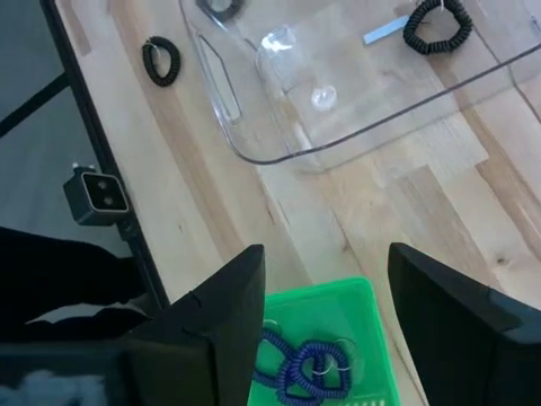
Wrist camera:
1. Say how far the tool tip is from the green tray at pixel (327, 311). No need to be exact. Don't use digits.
twenty-one centimetres
